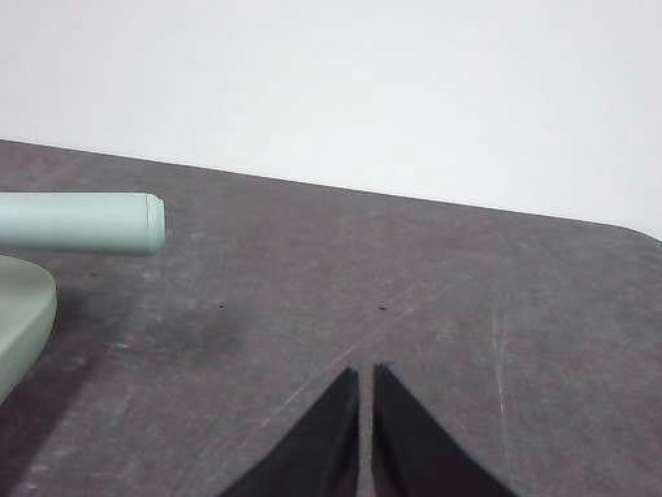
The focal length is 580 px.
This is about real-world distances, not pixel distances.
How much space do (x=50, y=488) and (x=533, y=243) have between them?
0.536 meters

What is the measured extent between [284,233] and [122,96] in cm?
28.2

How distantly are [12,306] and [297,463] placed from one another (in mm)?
281

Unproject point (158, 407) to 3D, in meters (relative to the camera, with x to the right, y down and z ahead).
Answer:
(-0.098, 0.091, 0.341)

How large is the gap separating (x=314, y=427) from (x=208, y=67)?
0.654m

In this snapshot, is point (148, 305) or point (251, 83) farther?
point (251, 83)

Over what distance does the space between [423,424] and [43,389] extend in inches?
12.17

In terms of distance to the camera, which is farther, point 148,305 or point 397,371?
point 148,305

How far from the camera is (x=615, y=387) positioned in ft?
1.374

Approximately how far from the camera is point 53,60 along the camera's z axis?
2.270 ft

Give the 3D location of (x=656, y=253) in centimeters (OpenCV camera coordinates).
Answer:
(39.3, 0.6, 69.2)

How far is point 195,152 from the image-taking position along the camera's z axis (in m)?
0.731

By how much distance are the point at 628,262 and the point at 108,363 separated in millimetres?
553

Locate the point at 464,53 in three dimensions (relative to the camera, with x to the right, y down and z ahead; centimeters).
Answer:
(15.5, -22.5, 67.1)

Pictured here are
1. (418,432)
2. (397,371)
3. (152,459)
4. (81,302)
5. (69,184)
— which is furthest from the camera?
(69,184)

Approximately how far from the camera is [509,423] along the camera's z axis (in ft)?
1.202

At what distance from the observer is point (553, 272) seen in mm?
596

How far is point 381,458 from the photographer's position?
104 mm

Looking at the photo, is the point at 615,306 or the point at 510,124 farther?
the point at 510,124

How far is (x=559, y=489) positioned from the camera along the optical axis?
0.321 metres

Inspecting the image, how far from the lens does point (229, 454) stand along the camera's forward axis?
1.034 feet

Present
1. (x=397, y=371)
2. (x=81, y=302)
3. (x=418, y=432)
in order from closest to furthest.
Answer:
(x=418, y=432) → (x=397, y=371) → (x=81, y=302)

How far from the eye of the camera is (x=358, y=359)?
16.10 inches
